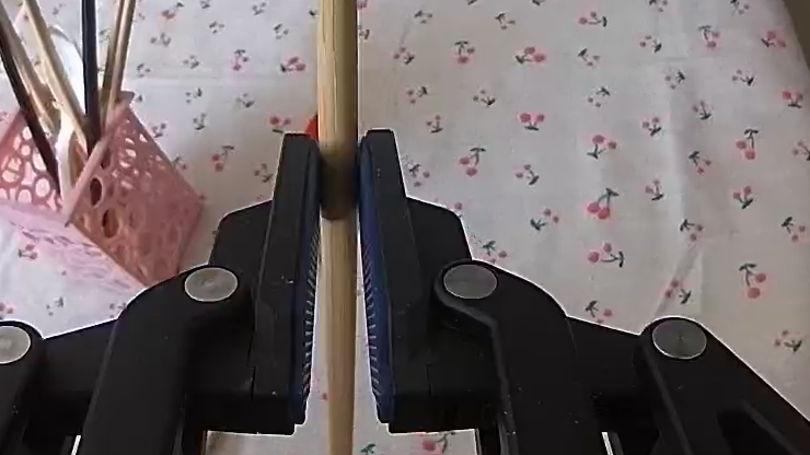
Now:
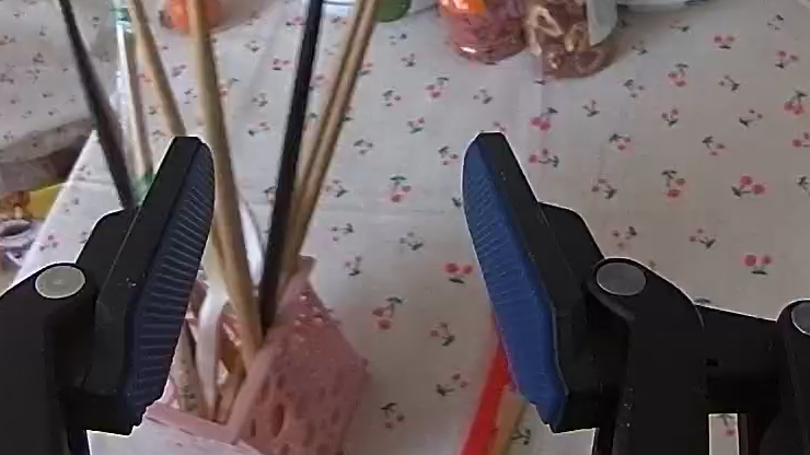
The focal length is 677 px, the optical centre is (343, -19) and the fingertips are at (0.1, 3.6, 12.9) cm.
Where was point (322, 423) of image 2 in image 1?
[158, 240]
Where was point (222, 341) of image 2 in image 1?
[74, 161]
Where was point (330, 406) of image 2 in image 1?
[165, 226]
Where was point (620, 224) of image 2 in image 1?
[414, 84]
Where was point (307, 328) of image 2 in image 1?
[133, 149]
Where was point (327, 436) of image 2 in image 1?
[164, 253]
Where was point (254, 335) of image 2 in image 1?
[87, 150]
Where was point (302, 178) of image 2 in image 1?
[116, 25]
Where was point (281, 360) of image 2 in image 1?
[109, 169]
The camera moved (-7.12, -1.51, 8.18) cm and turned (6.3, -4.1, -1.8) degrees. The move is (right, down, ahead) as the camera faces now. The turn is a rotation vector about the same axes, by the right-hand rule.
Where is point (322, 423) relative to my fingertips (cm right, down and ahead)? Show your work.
Same point in image 1: (158, 240)
Lens distortion: too large to triangulate
Depth: about 23.9 cm
Right of the camera: about -0.9 cm
Down from the camera: about 18.5 cm
From the fingertips = (right, down, depth) - fingertips = (-0.9, 18.5, 23.9) - (0.1, 3.6, 12.9) = (-1.0, 14.9, 11.0) cm
Between the fingers? no
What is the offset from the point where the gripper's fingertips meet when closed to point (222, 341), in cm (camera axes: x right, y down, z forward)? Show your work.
Same point in image 1: (74, 161)
Lens distortion: too large to triangulate
Depth: about 23.0 cm
Right of the camera: about -4.6 cm
Down from the camera: about 13.8 cm
From the fingertips = (right, down, depth) - fingertips = (-4.6, 13.8, 23.0) - (0.1, 3.6, 12.9) = (-4.7, 10.2, 10.1) cm
Between the fingers? no
